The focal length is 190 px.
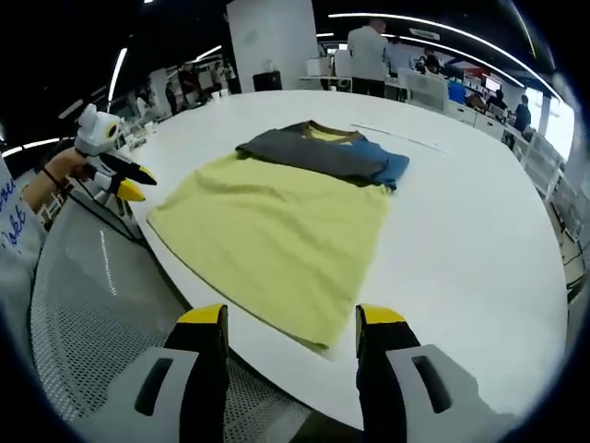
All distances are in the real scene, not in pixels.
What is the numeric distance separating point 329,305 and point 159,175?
20.67 inches

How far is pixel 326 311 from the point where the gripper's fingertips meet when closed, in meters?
0.046

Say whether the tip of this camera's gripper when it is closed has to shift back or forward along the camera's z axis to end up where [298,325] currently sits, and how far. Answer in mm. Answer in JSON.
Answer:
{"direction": "forward", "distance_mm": 29}

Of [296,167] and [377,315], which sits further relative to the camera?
[296,167]

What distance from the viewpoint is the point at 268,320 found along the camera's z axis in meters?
0.166

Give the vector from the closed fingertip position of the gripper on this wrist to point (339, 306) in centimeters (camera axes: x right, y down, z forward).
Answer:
(3.2, 2.2, 3.5)

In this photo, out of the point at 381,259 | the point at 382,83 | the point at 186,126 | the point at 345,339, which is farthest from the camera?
the point at 382,83

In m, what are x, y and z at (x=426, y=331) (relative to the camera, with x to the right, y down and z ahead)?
(0.128, 0.105, 0.131)

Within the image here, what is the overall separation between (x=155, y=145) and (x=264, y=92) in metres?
0.878

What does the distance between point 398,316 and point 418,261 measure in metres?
0.135

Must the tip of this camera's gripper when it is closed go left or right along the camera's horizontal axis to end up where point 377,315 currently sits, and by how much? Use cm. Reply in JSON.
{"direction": "right", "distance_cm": 3.4}

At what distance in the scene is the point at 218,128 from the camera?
2.097ft

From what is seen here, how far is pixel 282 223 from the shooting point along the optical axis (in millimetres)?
241

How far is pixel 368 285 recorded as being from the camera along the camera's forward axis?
0.588 feet

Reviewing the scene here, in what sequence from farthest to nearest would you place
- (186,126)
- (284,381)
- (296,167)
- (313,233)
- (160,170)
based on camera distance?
1. (186,126)
2. (160,170)
3. (296,167)
4. (313,233)
5. (284,381)

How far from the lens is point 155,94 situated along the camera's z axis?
3470 mm

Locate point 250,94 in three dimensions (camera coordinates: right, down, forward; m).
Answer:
(-0.314, -0.955, 1.216)

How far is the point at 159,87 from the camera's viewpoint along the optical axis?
3.434m

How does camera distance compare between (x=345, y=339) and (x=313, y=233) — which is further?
(x=313, y=233)

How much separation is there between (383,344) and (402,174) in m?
0.324

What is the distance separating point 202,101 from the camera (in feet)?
4.387

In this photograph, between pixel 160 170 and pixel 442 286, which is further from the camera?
pixel 160 170

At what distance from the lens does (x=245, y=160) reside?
0.388 m

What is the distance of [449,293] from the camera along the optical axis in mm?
151

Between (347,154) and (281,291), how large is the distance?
0.291 meters

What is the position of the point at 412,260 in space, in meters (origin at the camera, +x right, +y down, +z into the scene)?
(0.138, 0.044, 0.190)

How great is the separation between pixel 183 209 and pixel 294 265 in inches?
8.50
